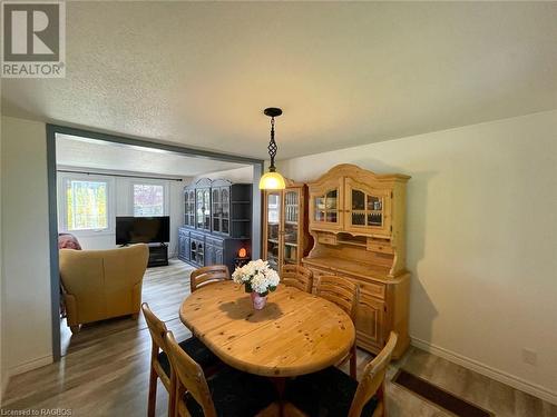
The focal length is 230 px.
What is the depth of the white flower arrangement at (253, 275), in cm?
177.5
